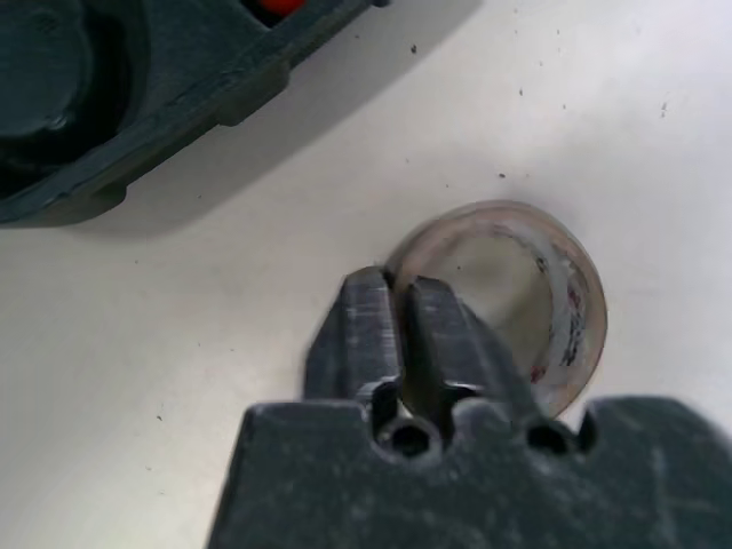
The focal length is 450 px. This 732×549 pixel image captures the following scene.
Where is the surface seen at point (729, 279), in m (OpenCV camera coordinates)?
(0.094, 0.002, 0.114)

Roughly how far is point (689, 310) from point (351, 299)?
86 mm

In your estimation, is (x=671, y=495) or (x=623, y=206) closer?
(x=671, y=495)

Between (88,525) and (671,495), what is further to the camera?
(88,525)

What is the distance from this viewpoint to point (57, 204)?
0.267 ft

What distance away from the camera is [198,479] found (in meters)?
0.12

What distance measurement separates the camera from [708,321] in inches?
4.49

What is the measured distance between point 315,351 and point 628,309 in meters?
0.08

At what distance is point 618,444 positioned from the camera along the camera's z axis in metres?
0.06

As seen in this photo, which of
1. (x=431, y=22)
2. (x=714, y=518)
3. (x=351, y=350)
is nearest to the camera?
(x=714, y=518)

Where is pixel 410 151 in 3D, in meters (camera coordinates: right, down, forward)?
(0.012, -0.030, 0.111)

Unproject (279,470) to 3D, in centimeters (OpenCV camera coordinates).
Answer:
(-0.9, 2.3, 5.3)

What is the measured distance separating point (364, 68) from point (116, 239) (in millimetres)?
74

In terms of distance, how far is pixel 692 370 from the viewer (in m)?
0.11

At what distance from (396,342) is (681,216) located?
3.47 inches

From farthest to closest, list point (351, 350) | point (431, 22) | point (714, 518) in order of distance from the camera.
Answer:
1. point (431, 22)
2. point (351, 350)
3. point (714, 518)

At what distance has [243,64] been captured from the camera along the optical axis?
0.267 feet

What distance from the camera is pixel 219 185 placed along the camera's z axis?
112mm

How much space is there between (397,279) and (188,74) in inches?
2.50

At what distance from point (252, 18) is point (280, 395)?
0.286 ft

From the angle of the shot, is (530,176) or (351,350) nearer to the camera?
(351,350)

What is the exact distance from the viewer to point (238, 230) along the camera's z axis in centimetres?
11.3

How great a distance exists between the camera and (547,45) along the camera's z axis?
0.11 m
